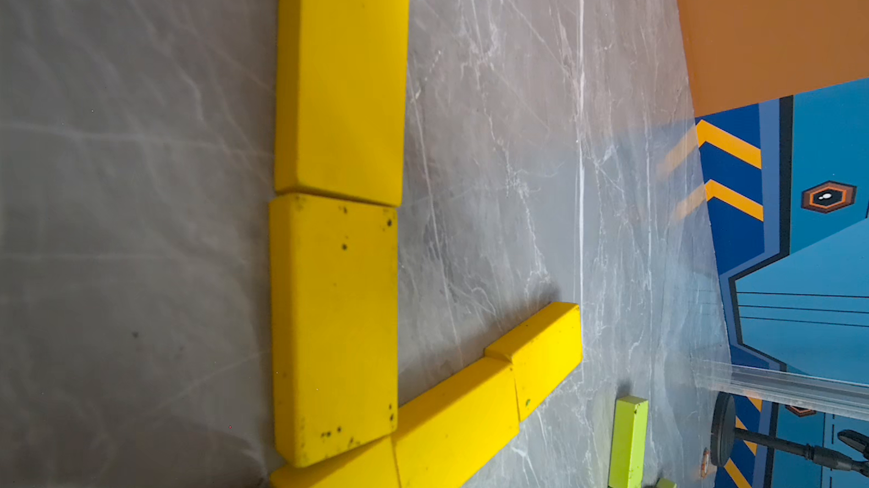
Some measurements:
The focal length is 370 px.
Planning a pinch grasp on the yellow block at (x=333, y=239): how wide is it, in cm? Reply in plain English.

The yellow block at (x=333, y=239) is approximately 3.0 centimeters in width.

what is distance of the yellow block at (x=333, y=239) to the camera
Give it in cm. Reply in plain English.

The yellow block at (x=333, y=239) lies at roughly 8.9 centimeters from the camera.

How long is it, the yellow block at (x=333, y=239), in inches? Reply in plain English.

Based on the photo, the length of the yellow block at (x=333, y=239) is estimated at 2.3 inches.

